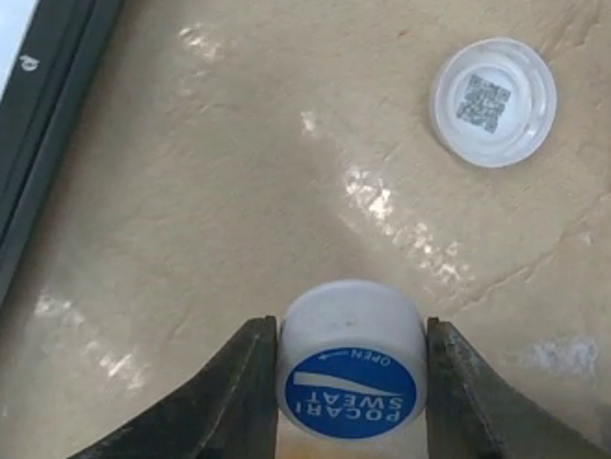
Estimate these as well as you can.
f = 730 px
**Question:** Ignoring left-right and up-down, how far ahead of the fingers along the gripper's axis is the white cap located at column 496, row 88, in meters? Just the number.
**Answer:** 0.061

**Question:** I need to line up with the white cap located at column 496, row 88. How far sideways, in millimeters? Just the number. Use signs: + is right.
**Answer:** +34

